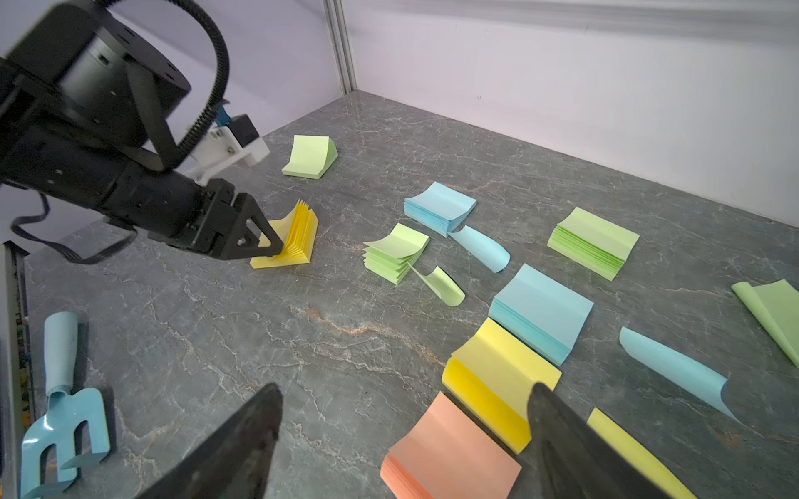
How far left or right should I steer the arm to line up with the blue page at (x=686, y=373)? Answer in centimeters. Roughly is fine. Answer in JSON. Use signs: + is left.
=> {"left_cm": -25}
Robot self-check: advance 20 centimeters in gripper direction; still short of the blue page at (x=686, y=373)? Answer in JSON.
=> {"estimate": false}
